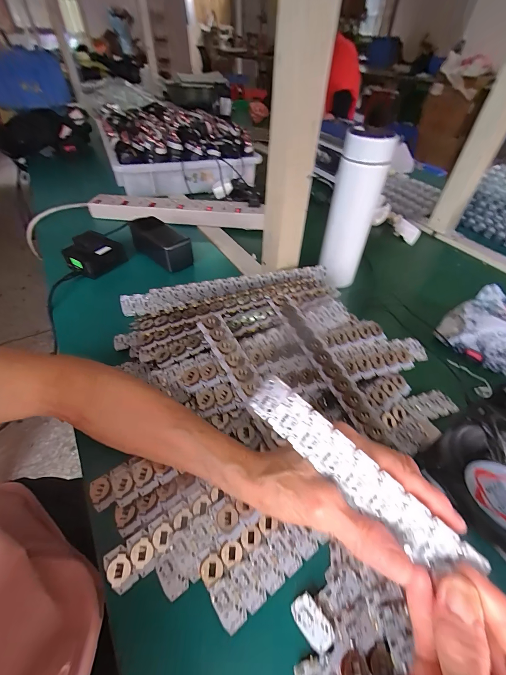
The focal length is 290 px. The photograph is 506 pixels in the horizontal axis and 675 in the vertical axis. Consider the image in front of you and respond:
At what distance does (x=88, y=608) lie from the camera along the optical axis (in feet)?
1.046

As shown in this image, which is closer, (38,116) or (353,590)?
(353,590)

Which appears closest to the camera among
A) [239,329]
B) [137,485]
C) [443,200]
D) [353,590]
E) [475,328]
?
[353,590]

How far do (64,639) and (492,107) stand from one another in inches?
37.62

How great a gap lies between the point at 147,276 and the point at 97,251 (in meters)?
0.088

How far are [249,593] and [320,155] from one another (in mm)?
975

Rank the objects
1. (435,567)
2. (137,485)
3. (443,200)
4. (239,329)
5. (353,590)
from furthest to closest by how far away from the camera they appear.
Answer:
(443,200), (239,329), (137,485), (353,590), (435,567)

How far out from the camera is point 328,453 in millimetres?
195

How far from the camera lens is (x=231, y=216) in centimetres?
62.3

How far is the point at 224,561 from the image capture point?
23.3 cm

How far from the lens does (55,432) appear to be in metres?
1.091

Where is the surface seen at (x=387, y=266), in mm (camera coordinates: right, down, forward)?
(265, -139, 580)

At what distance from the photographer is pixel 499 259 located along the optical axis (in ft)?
1.969

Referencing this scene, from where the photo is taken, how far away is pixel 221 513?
0.247m

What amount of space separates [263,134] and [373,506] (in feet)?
4.278

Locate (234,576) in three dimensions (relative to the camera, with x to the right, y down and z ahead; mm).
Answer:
(-15, 186, 228)

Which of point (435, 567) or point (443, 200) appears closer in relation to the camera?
point (435, 567)

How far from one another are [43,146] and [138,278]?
2.762ft

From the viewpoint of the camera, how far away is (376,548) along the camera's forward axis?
0.555ft

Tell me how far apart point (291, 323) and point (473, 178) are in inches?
21.75

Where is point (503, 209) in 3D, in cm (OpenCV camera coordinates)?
(51.6, -26.5, 60.6)

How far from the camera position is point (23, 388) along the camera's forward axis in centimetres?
25.6

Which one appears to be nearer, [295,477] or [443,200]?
[295,477]
